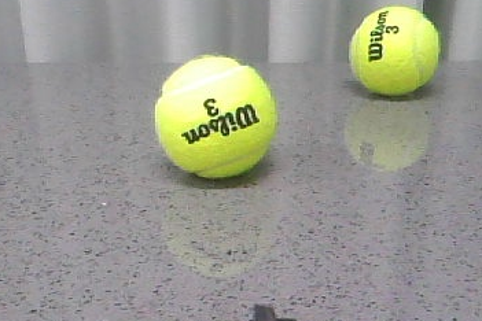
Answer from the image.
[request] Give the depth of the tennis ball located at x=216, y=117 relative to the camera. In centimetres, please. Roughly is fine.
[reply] 35cm
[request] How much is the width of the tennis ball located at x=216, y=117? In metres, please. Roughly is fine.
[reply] 0.07m
